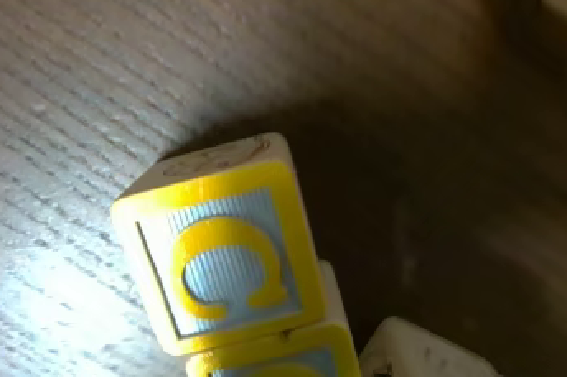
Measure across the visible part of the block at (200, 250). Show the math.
Physical span ≈ 3.0 cm
Edges: (132, 269), (308, 223)
Span in the image = √((308 - 132)² + (269 - 223)²) = 182 px
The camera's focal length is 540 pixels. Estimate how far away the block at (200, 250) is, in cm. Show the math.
Distance = focal length · physical span / span in the image = 540 · 3.0 / 182 = 8.9 cm
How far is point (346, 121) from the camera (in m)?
0.113
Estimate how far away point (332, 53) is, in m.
0.109
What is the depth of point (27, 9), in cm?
10.4
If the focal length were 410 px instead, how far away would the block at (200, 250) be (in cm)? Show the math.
Distance = focal length · physical span / span in the image = 410 · 3.0 / 182 = 6.8 cm
